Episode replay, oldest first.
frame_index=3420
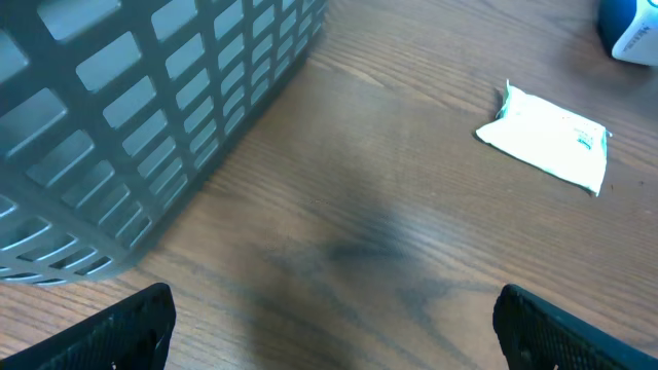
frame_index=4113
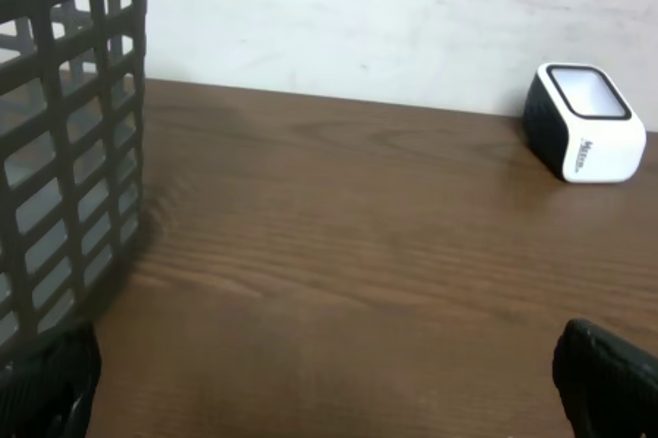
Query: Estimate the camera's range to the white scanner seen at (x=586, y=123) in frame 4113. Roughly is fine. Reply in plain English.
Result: That's 46 cm.
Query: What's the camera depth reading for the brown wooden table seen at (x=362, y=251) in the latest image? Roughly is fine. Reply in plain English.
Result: Approximately 37 cm.
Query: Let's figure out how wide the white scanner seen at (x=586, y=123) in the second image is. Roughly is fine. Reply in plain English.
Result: 12 cm wide.
